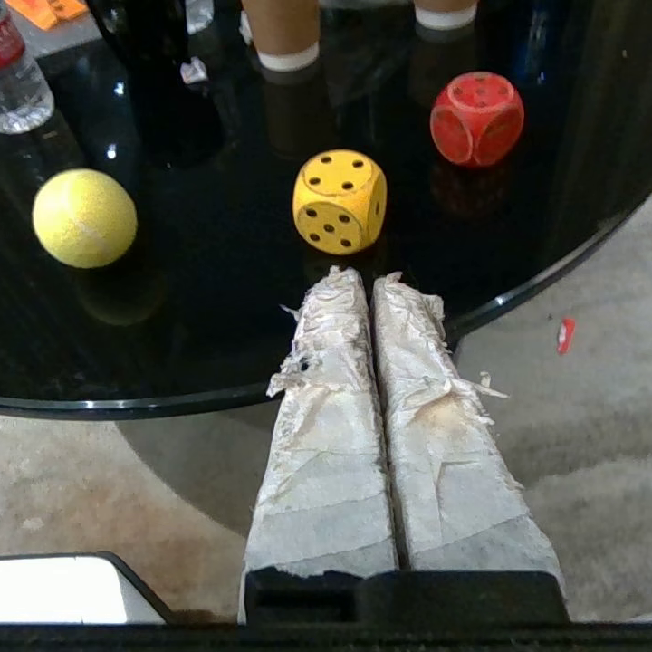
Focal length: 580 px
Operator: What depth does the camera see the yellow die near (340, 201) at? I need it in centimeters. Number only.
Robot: 34.8
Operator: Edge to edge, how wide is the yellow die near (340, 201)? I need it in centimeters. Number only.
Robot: 6.0
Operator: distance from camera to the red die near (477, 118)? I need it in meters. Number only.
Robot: 0.388
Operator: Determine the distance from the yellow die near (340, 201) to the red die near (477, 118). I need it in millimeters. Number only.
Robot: 121
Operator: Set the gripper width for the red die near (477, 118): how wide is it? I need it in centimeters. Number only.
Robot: 6.5
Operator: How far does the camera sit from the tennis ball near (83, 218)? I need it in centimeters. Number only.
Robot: 35.9
